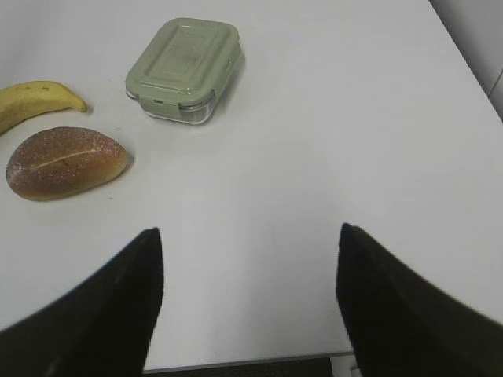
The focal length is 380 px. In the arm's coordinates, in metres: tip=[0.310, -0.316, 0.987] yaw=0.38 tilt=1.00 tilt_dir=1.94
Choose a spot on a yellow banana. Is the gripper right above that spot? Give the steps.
Yellow banana: pixel (36, 100)
Where the gripper would land: (239, 360)
Offset right in the picture ≈ -0.235 m
Offset up in the picture ≈ 0.278 m
Picture right, in the arm's axes = (cos(yaw), sin(yaw)) = (cos(0.38), sin(0.38)) = (0.929, 0.371)
Picture up, in the arm's axes = (-sin(yaw), cos(yaw)) = (-0.371, 0.929)
Move = offset right × picture right + offset up × picture up = -0.235 × (0.929, 0.371) + 0.278 × (-0.371, 0.929) = (-0.321, 0.171) m
New position = tip + move = (0.310, -0.316) + (-0.321, 0.171) = (-0.011, -0.145) m
Distance to move = √((-0.321)² + 0.171²) = 0.364 m
Lined up (within 0.02 m)? 0.364 ≥ 0.02, so no
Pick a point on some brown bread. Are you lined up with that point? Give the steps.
Brown bread: pixel (67, 162)
Where the gripper would land: (239, 360)
Offset right in the picture ≈ -0.164 m
Offset up in the picture ≈ 0.170 m
Picture right, in the arm's axes = (cos(yaw), sin(yaw)) = (cos(0.38), sin(0.38)) = (0.929, 0.371)
Picture up, in the arm's axes = (-sin(yaw), cos(yaw)) = (-0.371, 0.929)
Move = offset right × picture right + offset up × picture up = -0.164 × (0.929, 0.371) + 0.170 × (-0.371, 0.929) = (-0.215, 0.097) m
New position = tip + move = (0.310, -0.316) + (-0.215, 0.097) = (0.095, -0.219) m
Distance to move = √((-0.215)² + 0.097²) = 0.236 m
Lined up (within 0.02 m)? 0.236 ≥ 0.02, so no
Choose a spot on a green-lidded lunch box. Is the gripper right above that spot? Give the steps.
Green-lidded lunch box: pixel (185, 67)
Where the gripper would land: (239, 360)
Offset right in the picture ≈ -0.060 m
Offset up in the picture ≈ 0.287 m
Picture right, in the arm's axes = (cos(yaw), sin(yaw)) = (cos(0.38), sin(0.38)) = (0.929, 0.371)
Picture up, in the arm's axes = (-sin(yaw), cos(yaw)) = (-0.371, 0.929)
Move = offset right × picture right + offset up × picture up = -0.060 × (0.929, 0.371) + 0.287 × (-0.371, 0.929) = (-0.162, 0.244) m
New position = tip + move = (0.310, -0.316) + (-0.162, 0.244) = (0.148, -0.072) m
Distance to move = √((-0.162)² + 0.244²) = 0.293 m
Lined up (within 0.02 m)? 0.293 ≥ 0.02, so no
